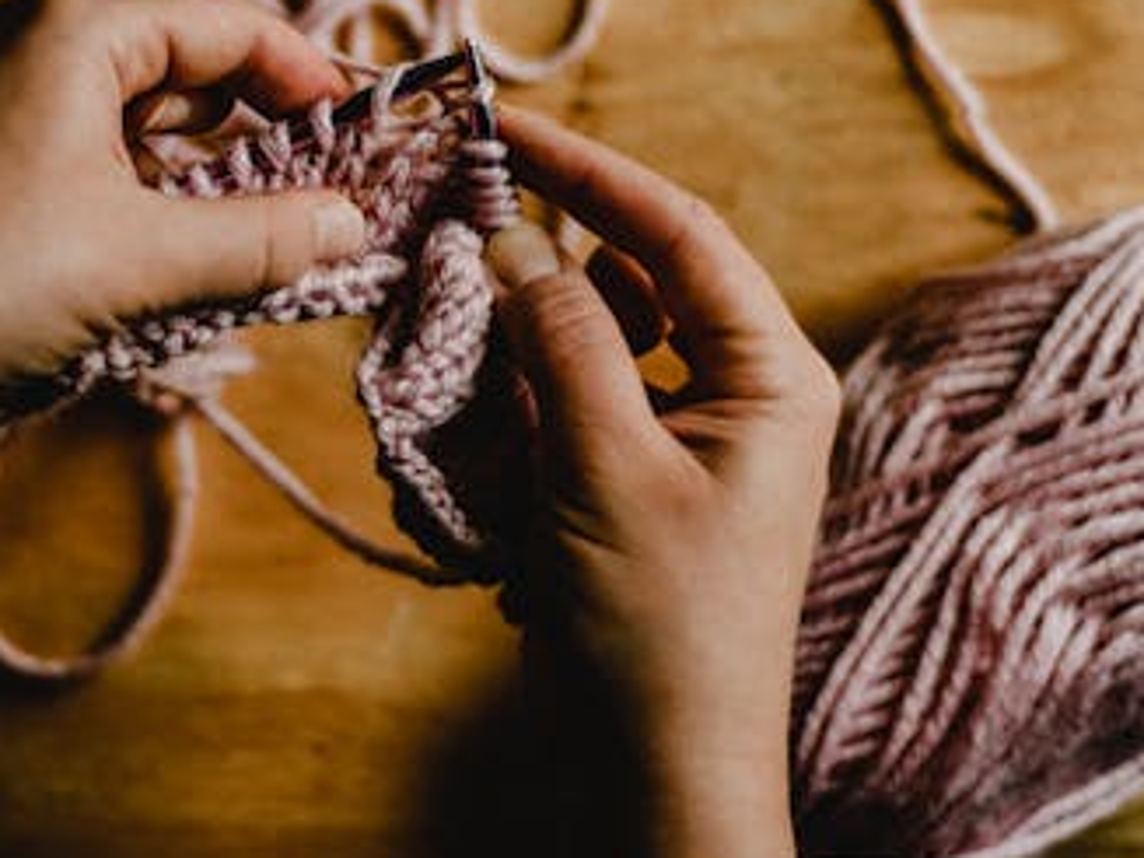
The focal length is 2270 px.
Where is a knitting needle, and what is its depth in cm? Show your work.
Pixel: (404, 85)
Edges: (334, 117), (467, 54)
Apparent size = sqrt((467 - 334)^2 + (117 - 54)^2) = 147 px
True size ≈ 3.2 cm
Distance = focal length * true size / apparent size = 2270 * 3.2 / 147 = 49.4 cm
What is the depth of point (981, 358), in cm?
53.6
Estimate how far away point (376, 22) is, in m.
0.611
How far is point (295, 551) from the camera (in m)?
0.601
